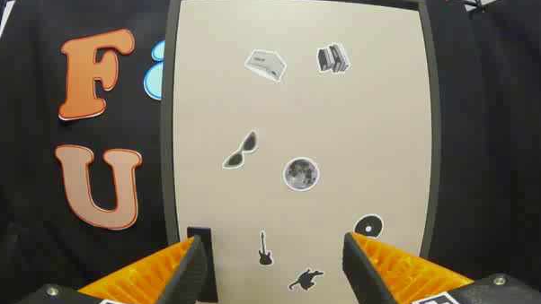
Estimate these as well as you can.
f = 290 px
Comparing the point at 49,255 with the shoe cabinet located at 302,178, the object at greater depth is the point at 49,255.
The point at 199,186 appears at a camera distance of 337 mm.
The shoe cabinet located at 302,178 lies at a distance from the point at 49,255 of about 982 mm.
